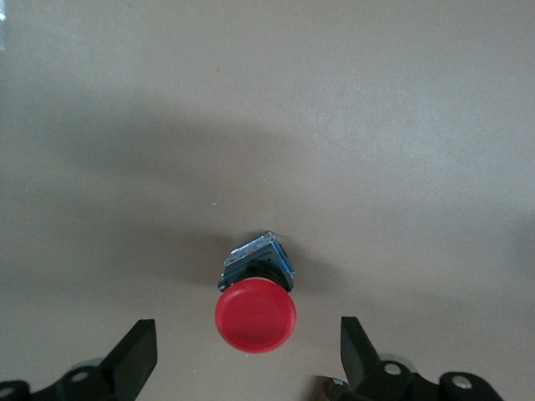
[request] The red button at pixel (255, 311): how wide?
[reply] My estimate is 37mm.
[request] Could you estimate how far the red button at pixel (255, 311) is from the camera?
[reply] 149mm or so.
